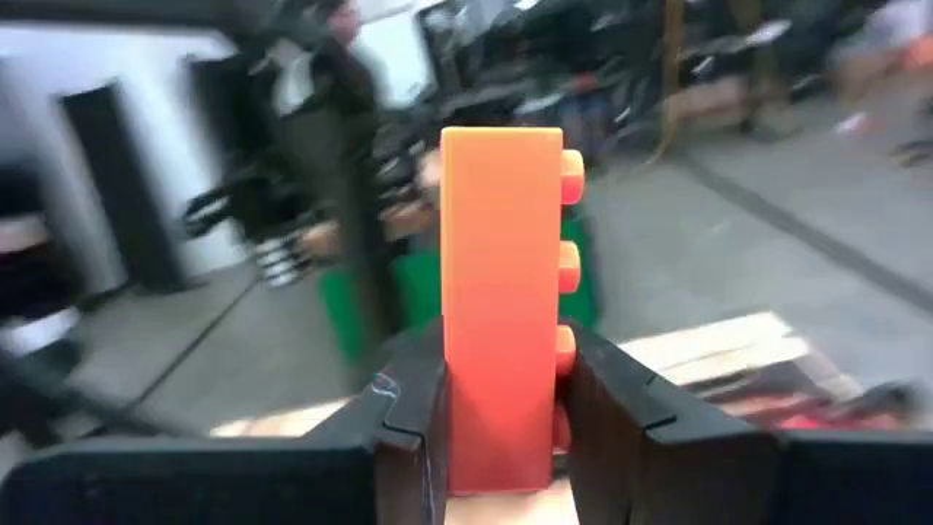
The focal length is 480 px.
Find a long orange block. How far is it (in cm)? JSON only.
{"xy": [510, 168], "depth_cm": 7.6}
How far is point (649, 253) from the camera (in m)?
2.679
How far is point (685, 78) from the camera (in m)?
4.064
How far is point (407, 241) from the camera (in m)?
1.526
